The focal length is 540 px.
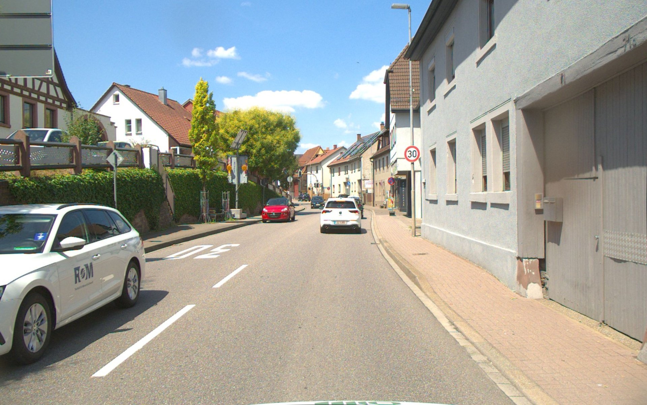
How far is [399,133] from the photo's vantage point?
35924mm

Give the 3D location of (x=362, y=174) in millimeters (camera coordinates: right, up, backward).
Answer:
(4779, 3338, -77603)

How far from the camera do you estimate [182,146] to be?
156 feet

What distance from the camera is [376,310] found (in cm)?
763

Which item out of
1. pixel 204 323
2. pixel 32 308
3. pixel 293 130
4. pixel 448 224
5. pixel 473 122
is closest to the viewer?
pixel 32 308

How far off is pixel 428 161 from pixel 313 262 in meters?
6.13

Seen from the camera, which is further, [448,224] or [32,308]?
[448,224]

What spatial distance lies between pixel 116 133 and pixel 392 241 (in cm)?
2986

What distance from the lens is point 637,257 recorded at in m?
5.90

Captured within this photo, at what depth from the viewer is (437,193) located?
15892 mm

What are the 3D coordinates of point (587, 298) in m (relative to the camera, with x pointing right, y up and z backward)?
(3.39, -1.25, -7.14)

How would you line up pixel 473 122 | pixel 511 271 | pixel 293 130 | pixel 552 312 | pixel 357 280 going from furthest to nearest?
pixel 293 130 > pixel 473 122 > pixel 357 280 > pixel 511 271 > pixel 552 312

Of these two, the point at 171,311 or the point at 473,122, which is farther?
the point at 473,122

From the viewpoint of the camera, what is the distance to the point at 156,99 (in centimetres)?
5356

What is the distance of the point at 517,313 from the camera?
7251mm

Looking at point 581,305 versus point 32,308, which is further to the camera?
point 581,305

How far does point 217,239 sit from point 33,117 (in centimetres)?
1707

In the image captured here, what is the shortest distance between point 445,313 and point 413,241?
9084 millimetres

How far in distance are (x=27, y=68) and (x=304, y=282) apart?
7.73 metres

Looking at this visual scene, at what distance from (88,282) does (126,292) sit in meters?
1.26

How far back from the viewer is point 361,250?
612 inches

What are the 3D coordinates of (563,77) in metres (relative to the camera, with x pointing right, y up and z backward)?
(3.02, 1.49, -7.00)

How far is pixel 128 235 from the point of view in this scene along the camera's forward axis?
7.85 metres
